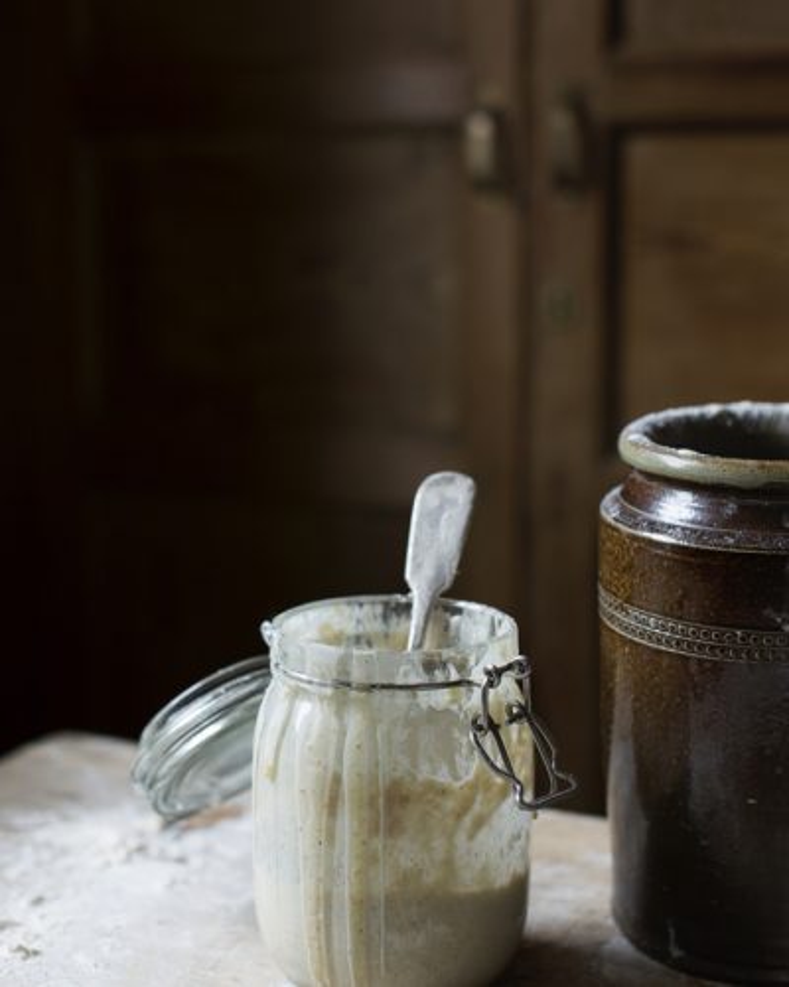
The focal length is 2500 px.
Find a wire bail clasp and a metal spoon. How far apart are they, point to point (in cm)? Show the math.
Wire bail clasp: pixel (535, 729), depth: about 91.6 cm
Metal spoon: pixel (434, 543), depth: about 94.7 cm
Gap across the image: about 7.6 cm
Depth gap = 94.7 - 91.6 = 3.1 cm
Straight-line distance = sqrt(gap across the image^2 + depth gap^2) = sqrt(7.6^2 + 3.1^2) = 8.2 cm
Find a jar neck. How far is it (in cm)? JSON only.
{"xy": [383, 640], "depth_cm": 98.6}
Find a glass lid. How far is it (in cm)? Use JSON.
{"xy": [202, 741], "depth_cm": 97.4}
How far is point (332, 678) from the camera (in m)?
0.90
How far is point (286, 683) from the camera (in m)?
0.92
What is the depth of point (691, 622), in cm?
91.3
